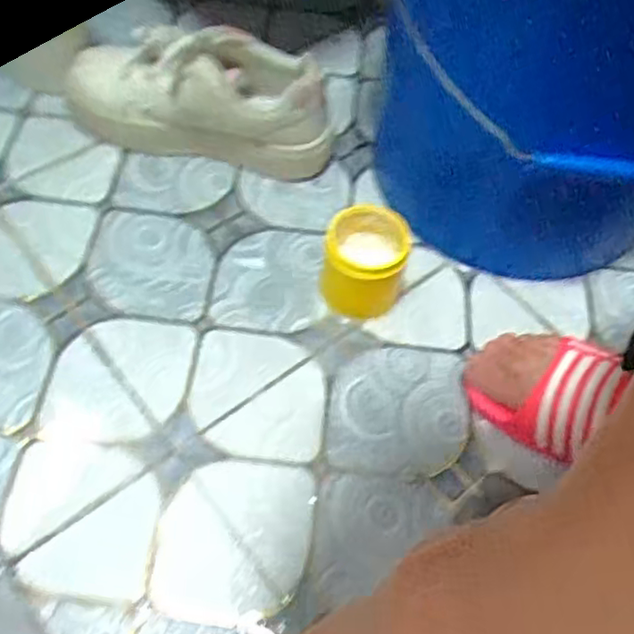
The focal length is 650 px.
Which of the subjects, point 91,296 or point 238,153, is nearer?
point 91,296

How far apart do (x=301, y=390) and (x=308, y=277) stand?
10.8 centimetres

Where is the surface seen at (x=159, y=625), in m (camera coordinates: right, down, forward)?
(-0.098, 0.192, 0.405)

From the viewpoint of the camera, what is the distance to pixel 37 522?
435 millimetres

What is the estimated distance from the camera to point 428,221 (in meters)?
0.56

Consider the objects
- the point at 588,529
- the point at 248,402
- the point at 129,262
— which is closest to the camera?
the point at 588,529

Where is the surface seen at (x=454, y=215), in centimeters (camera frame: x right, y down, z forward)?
(11.5, -8.5, 54.6)

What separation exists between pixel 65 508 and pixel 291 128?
34.9cm

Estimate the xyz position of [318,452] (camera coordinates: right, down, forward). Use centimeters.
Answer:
(0.1, 9.7, 46.8)

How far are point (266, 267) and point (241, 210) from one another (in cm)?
6.6

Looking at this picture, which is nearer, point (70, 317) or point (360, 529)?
point (360, 529)

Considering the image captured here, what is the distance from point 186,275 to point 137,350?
0.08 m

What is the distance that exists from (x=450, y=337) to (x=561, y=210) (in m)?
0.13

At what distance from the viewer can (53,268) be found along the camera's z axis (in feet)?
1.78

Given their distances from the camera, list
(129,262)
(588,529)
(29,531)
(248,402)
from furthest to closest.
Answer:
(129,262)
(248,402)
(29,531)
(588,529)

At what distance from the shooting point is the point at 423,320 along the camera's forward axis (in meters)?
0.54

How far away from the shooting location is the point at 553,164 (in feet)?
1.45

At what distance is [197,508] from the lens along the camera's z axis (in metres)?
0.45

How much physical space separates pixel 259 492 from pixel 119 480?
0.322ft

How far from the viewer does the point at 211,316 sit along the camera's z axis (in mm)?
524

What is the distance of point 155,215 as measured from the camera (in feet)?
1.89

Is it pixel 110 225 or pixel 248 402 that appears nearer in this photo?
pixel 248 402

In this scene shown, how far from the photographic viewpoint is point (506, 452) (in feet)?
1.56
